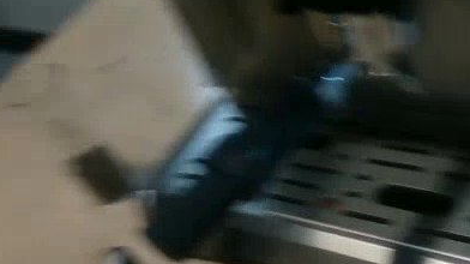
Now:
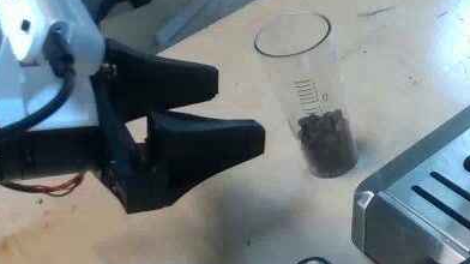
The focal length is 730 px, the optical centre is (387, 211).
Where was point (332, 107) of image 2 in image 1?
[98, 142]
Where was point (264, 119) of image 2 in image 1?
[43, 176]
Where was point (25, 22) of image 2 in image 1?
out of view
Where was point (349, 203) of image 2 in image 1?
[140, 216]
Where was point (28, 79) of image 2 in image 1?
out of view
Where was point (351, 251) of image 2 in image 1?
[152, 251]
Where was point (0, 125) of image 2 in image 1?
out of view
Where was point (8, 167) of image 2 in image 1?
out of view
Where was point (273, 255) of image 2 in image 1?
out of view
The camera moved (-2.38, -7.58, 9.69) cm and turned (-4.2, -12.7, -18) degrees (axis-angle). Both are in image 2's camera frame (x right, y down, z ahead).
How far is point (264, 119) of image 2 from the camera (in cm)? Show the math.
Match in image 1: (43, 176)
Lens distortion: small
With the camera's turn undone = (43, 176) rotated by (4.2, 12.7, 18) degrees = (253, 53)
Shift in y = 53 − 119 = -66 px
Pixels from centre = 53 − 211 = -158 px
Depth = (focal length × move down − pixels from centre × move ahead) / shift = (730 × (-7.58) − (-158) × 9.69) / (-66) = (-5533.4 − (-1531.02)) / (-66) = -4002.38 / (-66) = 60.6 cm
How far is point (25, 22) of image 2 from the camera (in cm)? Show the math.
Match in image 1: out of view, so can't triangulate
Estimated depth ≈ 35.0 cm
